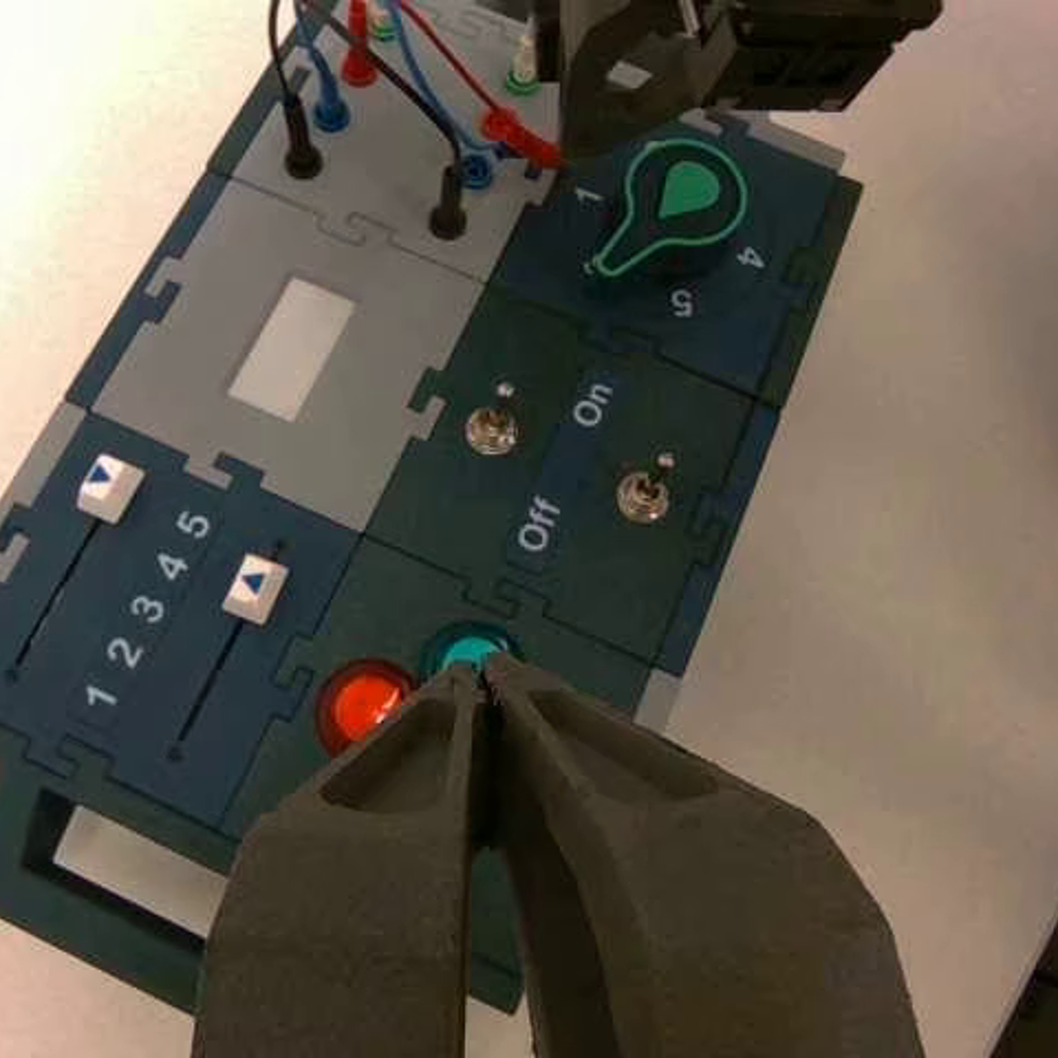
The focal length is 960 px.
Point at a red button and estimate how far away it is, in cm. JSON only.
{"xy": [369, 684], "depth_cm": 28.4}
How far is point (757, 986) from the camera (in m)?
0.070
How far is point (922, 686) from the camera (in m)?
0.386
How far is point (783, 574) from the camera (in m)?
0.397
